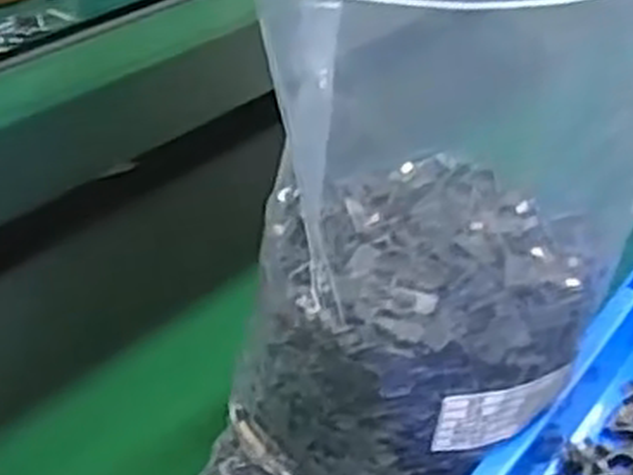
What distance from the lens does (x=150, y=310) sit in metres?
0.685

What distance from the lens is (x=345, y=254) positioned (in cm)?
45.8

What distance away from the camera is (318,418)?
17.79 inches

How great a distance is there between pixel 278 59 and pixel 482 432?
193mm

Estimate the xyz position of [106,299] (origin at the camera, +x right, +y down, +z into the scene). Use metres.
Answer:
(-0.158, 0.046, 0.708)

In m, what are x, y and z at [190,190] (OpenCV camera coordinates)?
(-0.108, -0.040, 0.820)

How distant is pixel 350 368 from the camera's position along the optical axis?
41.4 cm

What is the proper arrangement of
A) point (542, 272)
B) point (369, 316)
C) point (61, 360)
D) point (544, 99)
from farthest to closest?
1. point (61, 360)
2. point (544, 99)
3. point (542, 272)
4. point (369, 316)

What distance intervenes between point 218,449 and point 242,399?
0.105 ft

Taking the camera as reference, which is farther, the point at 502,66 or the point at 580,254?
the point at 502,66

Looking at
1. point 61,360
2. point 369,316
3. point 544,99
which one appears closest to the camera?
point 369,316

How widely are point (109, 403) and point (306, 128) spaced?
285 millimetres

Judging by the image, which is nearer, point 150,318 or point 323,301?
point 323,301

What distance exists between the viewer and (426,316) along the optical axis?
16.87 inches

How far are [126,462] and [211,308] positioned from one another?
147mm

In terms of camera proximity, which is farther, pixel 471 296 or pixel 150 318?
pixel 150 318

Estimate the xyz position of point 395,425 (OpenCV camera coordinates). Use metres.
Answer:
(0.035, 0.085, 0.437)

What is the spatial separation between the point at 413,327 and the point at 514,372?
0.180ft

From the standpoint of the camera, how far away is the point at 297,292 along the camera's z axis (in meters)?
0.434

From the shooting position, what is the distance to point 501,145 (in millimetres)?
559

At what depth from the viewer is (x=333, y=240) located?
0.463 meters

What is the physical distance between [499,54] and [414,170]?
8.3 centimetres

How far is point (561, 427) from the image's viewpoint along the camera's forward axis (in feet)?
1.825
